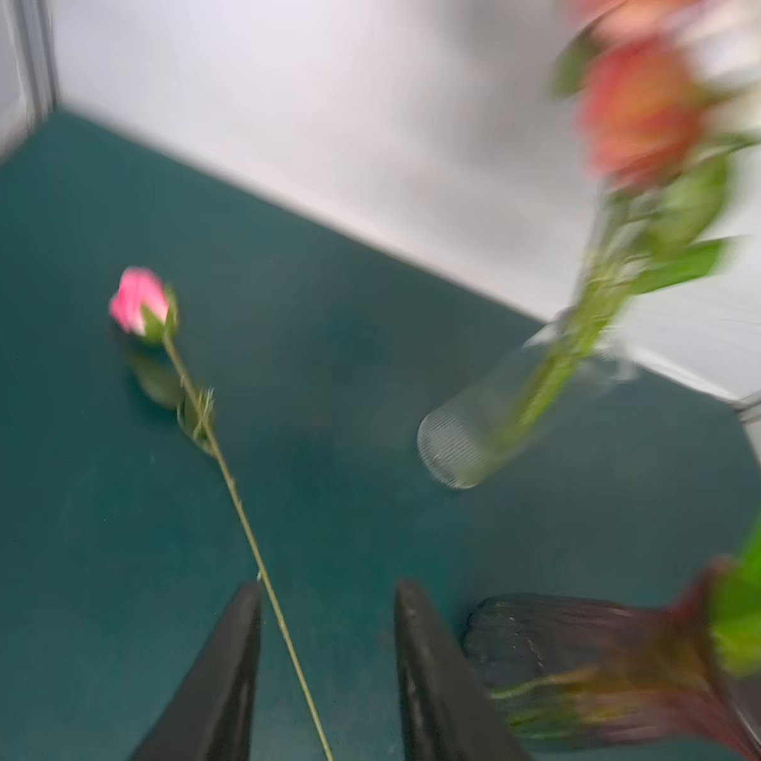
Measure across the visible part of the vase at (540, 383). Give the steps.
Actual size ≈ 21.3 cm
Opposite edges: (424, 463), (614, 334)
Size in pixels = √((614 − 424)² + (463 − 334)²) = 230 px
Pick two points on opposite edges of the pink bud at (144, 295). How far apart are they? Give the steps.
Actual size ≈ 5.5 cm
Opposite edges: (128, 332), (154, 274)
Size in pixels = √((154 − 128)² + (332 − 274)²) = 64 px
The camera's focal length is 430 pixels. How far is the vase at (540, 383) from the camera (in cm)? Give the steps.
Depth = focal length × actual size ÷ size in pixels = 430 × 21.3 ÷ 230 = 39.8 cm
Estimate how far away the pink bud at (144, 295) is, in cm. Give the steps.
Depth = focal length × actual size ÷ size in pixels = 430 × 5.5 ÷ 64 = 37.0 cm
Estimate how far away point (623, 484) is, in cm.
53.9
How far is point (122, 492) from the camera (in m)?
0.345
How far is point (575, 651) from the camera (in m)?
0.274
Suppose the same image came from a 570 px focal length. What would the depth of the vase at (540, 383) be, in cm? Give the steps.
Depth = focal length × actual size ÷ size in pixels = 570 × 21.3 ÷ 230 = 52.8 cm
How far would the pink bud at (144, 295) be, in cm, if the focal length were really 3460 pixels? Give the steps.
Depth = focal length × actual size ÷ size in pixels = 3460 × 5.5 ÷ 64 = 297.3 cm
